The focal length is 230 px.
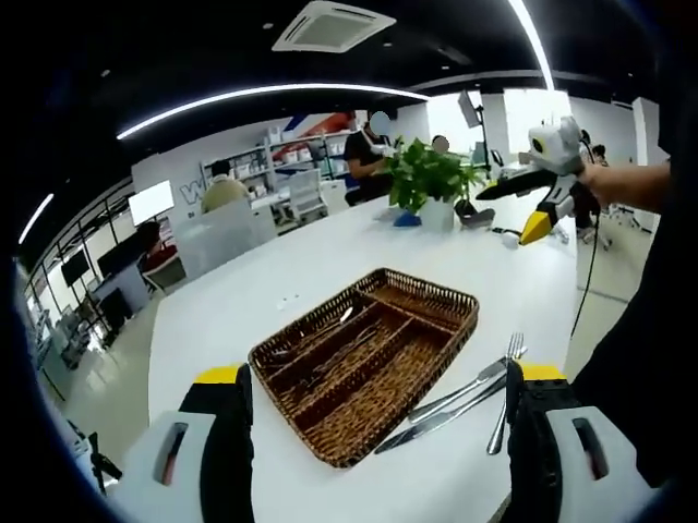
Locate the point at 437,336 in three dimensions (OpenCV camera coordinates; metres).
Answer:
(0.108, 0.108, 0.347)

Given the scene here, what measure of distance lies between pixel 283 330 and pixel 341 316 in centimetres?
12.7

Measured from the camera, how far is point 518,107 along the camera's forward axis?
325.1cm

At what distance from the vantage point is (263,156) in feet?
14.515

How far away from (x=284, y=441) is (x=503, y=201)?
4.376 feet

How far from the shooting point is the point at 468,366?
31.3 centimetres

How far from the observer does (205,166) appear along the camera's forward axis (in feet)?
11.915

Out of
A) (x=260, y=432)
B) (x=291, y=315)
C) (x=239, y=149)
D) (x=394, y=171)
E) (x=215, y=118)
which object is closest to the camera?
(x=260, y=432)

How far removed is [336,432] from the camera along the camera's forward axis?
25.2 centimetres

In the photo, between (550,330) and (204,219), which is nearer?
(550,330)

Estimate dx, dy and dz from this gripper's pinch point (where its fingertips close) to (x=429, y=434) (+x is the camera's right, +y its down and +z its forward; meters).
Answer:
(0.078, 0.161, 0.106)

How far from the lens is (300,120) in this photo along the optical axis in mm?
4587

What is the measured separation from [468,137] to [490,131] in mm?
569

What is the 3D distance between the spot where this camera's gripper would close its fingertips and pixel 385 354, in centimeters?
23.5

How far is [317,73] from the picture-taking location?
3.091 metres

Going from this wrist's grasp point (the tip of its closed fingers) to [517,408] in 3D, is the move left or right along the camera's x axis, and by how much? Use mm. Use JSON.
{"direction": "right", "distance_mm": 62}

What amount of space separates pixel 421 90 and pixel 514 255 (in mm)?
6056

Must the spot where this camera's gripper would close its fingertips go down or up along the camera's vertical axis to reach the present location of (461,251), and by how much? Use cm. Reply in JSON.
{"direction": "up", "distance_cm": 10.2}

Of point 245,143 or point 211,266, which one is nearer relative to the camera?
point 211,266

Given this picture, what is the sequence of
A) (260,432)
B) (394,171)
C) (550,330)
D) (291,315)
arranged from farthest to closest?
(394,171), (291,315), (550,330), (260,432)

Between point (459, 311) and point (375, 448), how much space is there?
0.932 ft

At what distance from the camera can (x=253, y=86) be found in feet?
8.495

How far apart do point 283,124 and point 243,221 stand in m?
4.814

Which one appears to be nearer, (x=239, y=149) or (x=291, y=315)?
(x=291, y=315)

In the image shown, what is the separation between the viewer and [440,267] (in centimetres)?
59.1

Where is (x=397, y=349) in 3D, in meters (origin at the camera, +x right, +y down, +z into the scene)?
(0.045, 0.132, 0.359)

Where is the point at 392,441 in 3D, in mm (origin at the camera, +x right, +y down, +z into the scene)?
(28, 220, 231)
